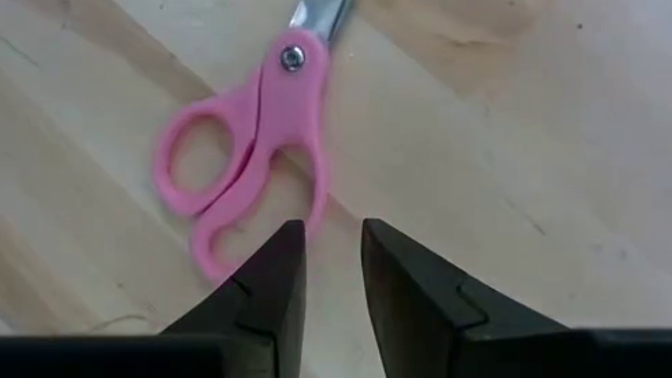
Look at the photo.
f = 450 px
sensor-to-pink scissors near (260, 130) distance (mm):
126
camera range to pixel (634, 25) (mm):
111
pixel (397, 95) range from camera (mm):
124
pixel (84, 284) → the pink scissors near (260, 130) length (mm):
90
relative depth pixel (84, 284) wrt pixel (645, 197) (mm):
37
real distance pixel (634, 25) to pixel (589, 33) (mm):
10
